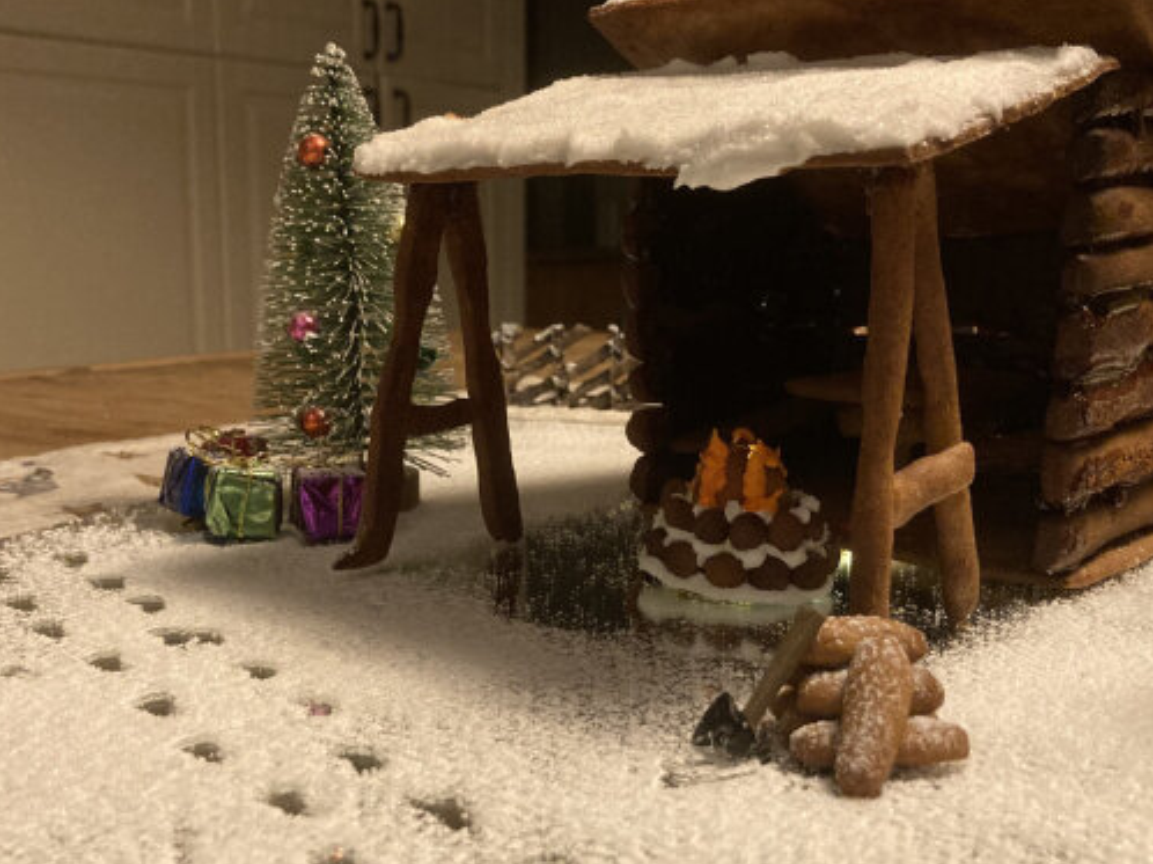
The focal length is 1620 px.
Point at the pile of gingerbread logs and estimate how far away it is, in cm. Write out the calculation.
Location: (867, 705)
Edges: (806, 654), (934, 765)
Size in pixels = √((934 − 806)² + (765 − 654)²) = 169 px
Real size ≈ 3.1 cm
Depth = focal length × real size ÷ size in pixels = 1620 × 3.1 ÷ 169 = 29.7 cm
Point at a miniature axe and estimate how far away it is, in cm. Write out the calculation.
Location: (774, 677)
Edges: (714, 747), (823, 612)
Size in pixels = √((823 − 714)² + (747 − 612)²) = 174 px
Real size ≈ 3.3 cm
Depth = focal length × real size ÷ size in pixels = 1620 × 3.3 ÷ 174 = 30.7 cm
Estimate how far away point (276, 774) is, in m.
0.297
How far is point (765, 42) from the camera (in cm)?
40.9
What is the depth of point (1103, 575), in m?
0.402
